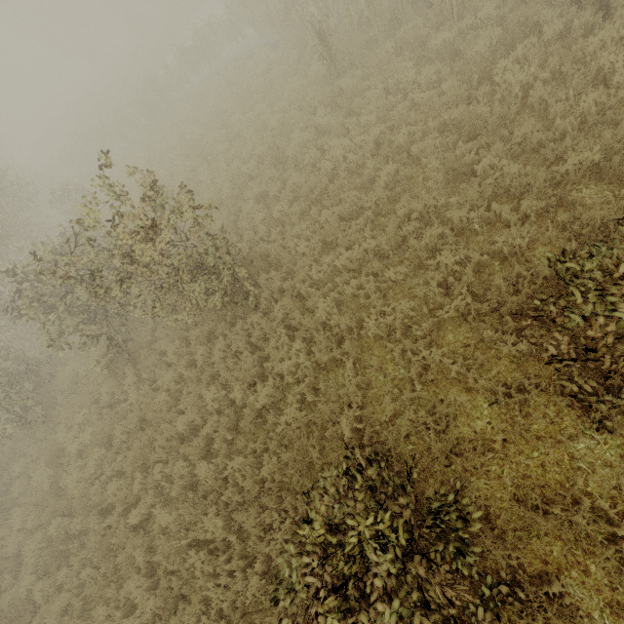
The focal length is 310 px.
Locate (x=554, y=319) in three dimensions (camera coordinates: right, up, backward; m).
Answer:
(2.96, -0.09, -3.81)

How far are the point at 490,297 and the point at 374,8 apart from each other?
33.5 ft

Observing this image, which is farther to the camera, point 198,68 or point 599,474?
point 198,68

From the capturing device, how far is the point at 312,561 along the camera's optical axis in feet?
10.2

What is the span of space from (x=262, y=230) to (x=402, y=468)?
6994 mm

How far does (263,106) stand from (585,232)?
39.3 ft

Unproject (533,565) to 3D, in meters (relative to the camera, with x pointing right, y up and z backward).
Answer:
(2.73, -3.12, -3.84)

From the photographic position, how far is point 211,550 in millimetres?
6191

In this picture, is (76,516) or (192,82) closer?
(76,516)

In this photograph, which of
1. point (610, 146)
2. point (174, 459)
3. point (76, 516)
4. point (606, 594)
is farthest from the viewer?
point (76, 516)

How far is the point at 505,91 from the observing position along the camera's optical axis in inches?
253

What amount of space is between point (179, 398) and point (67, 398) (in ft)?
21.7

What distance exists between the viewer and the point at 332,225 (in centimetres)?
778

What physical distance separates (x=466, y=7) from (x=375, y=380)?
407 inches

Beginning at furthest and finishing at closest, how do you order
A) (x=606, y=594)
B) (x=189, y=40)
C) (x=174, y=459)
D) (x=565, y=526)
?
1. (x=189, y=40)
2. (x=174, y=459)
3. (x=565, y=526)
4. (x=606, y=594)

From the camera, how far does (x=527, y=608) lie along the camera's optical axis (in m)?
3.72

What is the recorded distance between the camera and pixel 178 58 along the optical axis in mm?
19547

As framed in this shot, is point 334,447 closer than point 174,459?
Yes

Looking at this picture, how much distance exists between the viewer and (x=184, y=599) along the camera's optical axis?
6047 millimetres

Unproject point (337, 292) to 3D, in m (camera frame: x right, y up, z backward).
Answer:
(0.58, 0.45, -6.97)

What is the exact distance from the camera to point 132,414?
874 cm

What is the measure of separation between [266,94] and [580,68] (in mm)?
10717

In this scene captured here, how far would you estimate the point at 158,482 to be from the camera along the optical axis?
7.02 metres
